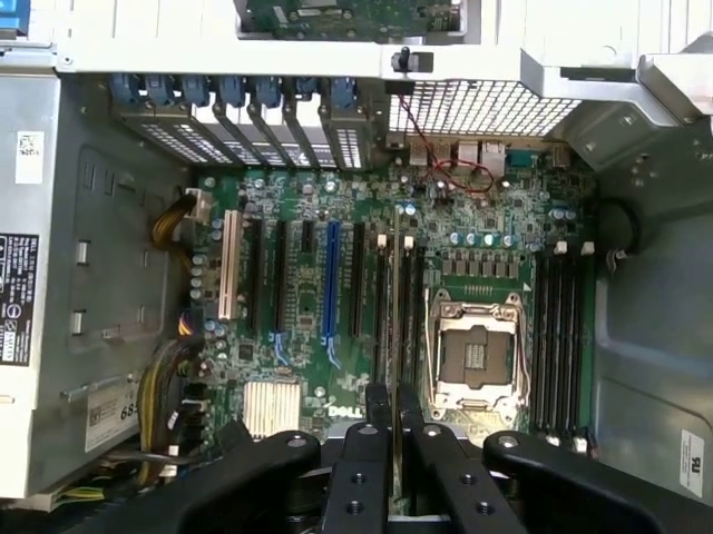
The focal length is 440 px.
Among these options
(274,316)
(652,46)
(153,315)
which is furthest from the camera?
(652,46)

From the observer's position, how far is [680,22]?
1.193ft

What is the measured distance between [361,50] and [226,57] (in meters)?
0.064

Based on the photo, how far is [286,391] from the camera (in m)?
0.344

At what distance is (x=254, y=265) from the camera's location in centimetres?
34.7

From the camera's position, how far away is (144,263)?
0.300m

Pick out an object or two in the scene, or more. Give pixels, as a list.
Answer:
- ram [393,367]

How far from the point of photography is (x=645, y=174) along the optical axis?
27.6 cm

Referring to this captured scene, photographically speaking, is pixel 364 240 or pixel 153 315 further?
pixel 364 240

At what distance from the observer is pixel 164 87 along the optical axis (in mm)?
236

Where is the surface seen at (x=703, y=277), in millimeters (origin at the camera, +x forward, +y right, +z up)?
(226, 182, -3)

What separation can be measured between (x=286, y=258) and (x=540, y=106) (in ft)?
0.681

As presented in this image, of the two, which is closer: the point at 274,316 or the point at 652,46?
the point at 274,316

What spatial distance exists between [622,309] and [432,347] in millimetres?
138

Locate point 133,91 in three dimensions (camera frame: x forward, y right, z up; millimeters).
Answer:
(240, -123, 100)

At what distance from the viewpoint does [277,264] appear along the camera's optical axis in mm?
349

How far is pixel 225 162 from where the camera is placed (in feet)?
1.149

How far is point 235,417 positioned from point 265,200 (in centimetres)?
17.8
